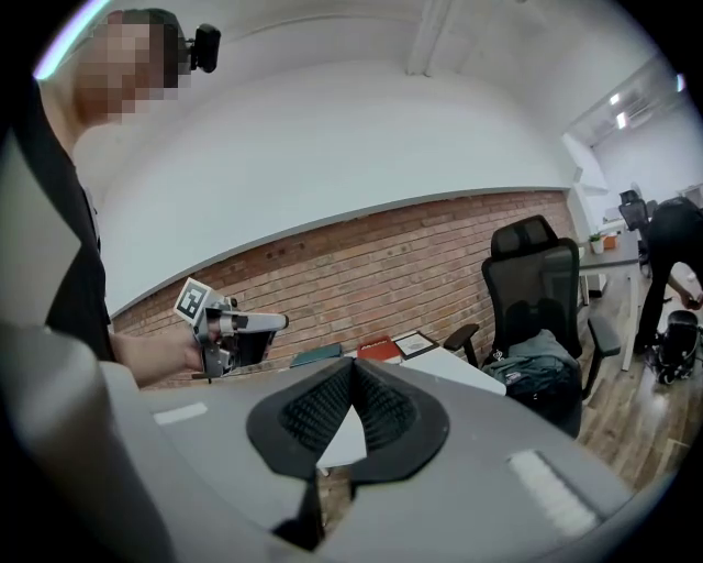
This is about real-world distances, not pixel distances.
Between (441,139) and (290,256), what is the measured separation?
1217mm

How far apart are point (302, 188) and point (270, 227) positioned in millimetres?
249

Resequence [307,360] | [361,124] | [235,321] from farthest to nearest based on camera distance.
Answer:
[361,124], [307,360], [235,321]

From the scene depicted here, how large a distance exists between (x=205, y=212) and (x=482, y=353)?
6.272 feet

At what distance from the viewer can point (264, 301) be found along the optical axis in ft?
2.78

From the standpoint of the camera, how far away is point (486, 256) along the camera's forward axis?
3.040 ft

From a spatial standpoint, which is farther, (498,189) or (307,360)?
(498,189)

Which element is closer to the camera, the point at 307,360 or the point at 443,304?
the point at 307,360

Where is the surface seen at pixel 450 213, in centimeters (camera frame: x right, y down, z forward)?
(62.1, -41.0, 93.2)

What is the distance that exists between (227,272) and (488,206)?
5.906ft

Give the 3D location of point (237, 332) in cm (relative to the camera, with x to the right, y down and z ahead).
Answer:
(-18.0, 8.5, 22.1)

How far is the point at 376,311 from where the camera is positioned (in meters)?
0.87

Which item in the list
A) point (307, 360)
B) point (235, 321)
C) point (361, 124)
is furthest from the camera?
point (361, 124)

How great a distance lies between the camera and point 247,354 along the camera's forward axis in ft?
0.81

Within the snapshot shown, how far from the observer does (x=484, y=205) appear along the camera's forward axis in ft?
3.13

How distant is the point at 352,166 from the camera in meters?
0.77

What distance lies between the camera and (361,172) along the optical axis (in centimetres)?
77.4

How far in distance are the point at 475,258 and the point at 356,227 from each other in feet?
2.56

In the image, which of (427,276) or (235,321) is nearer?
(235,321)

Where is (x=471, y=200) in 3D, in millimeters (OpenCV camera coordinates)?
(821, -538, 948)

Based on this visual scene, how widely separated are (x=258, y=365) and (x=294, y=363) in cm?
31.3

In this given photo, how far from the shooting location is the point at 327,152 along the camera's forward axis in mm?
773

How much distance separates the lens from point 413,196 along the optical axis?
778 millimetres
